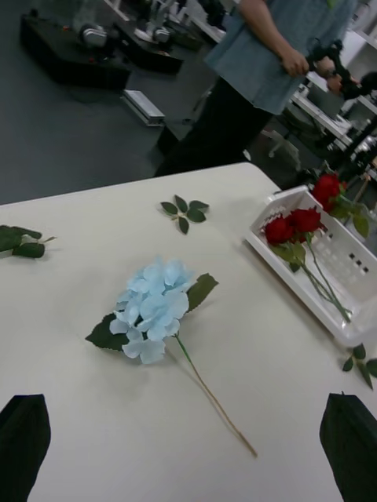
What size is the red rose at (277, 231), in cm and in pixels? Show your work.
True span ≈ 6.8 cm
Edges: (266, 238), (290, 224)
Span in pixels = sqrt((290 - 266)^2 + (238 - 224)^2) = 28 px
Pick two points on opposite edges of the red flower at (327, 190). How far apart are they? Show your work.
True span ≈ 6.3 cm
Edges: (317, 184), (337, 196)
Span in pixels = sqrt((337 - 317)^2 + (196 - 184)^2) = 23 px
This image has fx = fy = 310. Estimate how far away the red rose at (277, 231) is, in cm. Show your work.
Distance from the camera = focal length * true span / span in pixels = 310 * 6.8 / 28 = 75.3 cm
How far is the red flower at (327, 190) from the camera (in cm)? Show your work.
Distance from the camera = focal length * true span / span in pixels = 310 * 6.3 / 23 = 84.9 cm
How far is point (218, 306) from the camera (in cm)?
58.6
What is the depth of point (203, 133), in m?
1.370
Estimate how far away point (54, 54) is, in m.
2.203
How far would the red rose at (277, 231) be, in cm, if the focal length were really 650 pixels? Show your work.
Distance from the camera = focal length * true span / span in pixels = 650 * 6.8 / 28 = 157.9 cm
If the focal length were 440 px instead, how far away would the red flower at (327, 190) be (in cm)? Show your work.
Distance from the camera = focal length * true span / span in pixels = 440 * 6.3 / 23 = 120.5 cm
